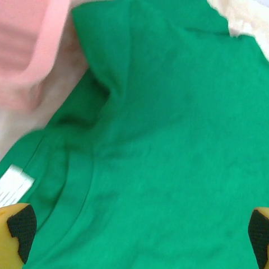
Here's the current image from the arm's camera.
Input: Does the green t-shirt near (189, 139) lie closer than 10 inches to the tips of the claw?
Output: yep
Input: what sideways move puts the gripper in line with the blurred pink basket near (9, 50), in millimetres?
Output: left by 115 millimetres
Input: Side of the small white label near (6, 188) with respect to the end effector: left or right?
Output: left
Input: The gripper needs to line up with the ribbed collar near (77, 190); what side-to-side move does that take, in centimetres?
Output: left by 5.4 centimetres
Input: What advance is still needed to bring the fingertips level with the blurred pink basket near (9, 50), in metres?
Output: ~0.133 metres
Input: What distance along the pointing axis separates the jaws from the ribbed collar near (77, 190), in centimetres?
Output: ~7.5 centimetres
